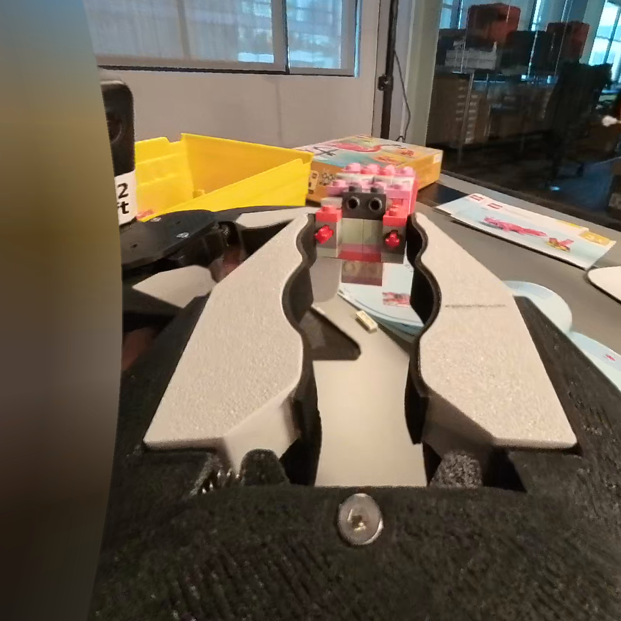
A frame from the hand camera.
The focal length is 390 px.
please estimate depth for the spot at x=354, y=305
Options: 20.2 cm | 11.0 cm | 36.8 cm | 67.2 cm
36.8 cm
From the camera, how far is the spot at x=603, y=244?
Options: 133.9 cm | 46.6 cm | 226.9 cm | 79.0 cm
46.6 cm
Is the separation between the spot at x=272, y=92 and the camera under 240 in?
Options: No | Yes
Yes
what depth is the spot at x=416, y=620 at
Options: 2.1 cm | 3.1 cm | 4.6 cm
4.6 cm
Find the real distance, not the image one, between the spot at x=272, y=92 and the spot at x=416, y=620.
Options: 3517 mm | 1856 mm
3517 mm
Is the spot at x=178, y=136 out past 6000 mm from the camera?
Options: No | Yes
No
